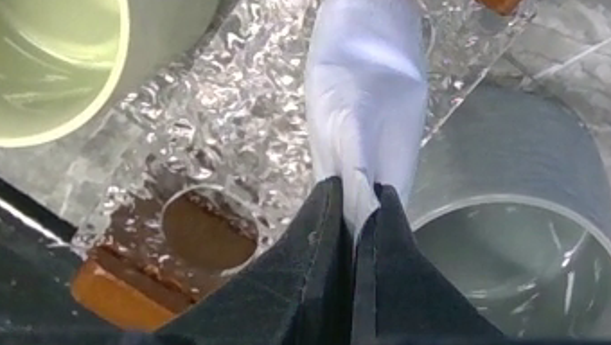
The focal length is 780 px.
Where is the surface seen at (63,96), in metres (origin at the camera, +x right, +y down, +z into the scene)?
(-0.083, -0.027, 0.277)

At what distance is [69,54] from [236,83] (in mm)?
66

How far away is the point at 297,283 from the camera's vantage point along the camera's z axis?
0.095 metres

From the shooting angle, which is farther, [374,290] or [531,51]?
[531,51]

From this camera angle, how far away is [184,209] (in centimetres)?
31.7

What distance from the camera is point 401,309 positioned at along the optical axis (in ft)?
0.280

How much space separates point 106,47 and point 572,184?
184 mm

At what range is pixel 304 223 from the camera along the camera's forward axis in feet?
0.392

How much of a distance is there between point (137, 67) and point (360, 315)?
6.85 inches

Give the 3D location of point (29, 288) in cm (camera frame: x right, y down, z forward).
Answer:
(-13.0, 5.4, 39.2)

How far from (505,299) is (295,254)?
253 millimetres

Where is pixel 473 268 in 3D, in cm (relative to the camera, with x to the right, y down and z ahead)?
(7.4, 4.2, 34.3)

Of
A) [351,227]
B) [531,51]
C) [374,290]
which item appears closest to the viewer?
[374,290]

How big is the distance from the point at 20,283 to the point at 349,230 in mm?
308

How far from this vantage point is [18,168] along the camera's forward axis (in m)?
0.363

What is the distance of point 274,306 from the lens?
88 millimetres

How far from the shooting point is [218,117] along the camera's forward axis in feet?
1.079

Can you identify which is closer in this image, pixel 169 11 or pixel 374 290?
pixel 374 290

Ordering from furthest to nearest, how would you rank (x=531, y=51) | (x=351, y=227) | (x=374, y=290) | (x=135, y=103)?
1. (x=135, y=103)
2. (x=531, y=51)
3. (x=351, y=227)
4. (x=374, y=290)

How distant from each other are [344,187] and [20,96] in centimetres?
17.4

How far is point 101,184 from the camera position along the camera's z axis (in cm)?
36.1

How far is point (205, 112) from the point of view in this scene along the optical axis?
0.331 metres
